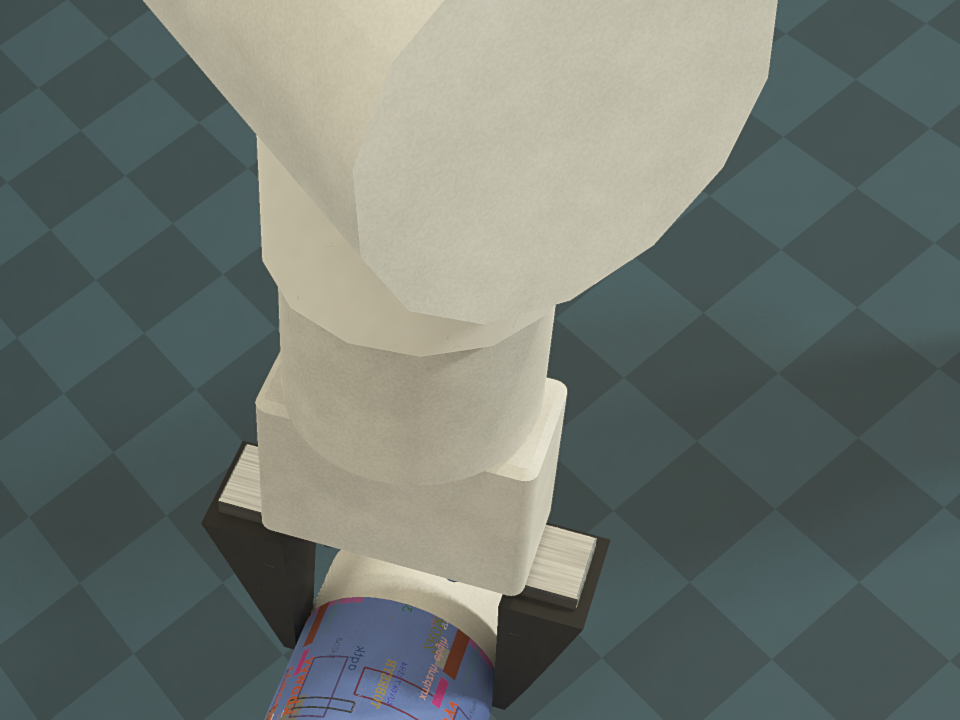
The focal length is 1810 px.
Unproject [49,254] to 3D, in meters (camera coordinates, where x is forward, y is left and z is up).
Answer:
(1.006, 0.239, 0.059)

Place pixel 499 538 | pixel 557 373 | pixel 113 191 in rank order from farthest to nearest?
pixel 113 191
pixel 557 373
pixel 499 538

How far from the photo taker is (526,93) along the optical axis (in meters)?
0.314

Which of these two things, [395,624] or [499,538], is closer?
[499,538]

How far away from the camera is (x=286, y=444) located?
447mm

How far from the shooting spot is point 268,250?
1.285 feet

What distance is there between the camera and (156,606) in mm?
859

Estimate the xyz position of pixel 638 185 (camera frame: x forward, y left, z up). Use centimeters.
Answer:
(34.8, -3.0, 3.4)

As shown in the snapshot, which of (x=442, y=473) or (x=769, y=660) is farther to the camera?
(x=769, y=660)

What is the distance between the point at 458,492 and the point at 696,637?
0.374 m

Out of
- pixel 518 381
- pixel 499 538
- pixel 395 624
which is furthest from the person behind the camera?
pixel 395 624

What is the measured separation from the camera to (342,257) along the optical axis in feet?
1.202

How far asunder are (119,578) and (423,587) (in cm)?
39.1

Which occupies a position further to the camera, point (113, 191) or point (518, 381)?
point (113, 191)

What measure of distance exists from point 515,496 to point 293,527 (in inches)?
2.70

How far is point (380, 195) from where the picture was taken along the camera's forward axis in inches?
12.21

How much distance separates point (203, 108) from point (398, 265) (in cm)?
74.7

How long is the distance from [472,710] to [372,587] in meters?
0.045

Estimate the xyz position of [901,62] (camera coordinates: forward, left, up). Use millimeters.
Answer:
(952, -221, 156)

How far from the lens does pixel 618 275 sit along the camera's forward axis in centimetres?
91.2

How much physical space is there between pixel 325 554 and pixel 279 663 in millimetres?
58

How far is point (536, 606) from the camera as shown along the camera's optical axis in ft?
1.555

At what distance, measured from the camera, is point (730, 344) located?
874mm
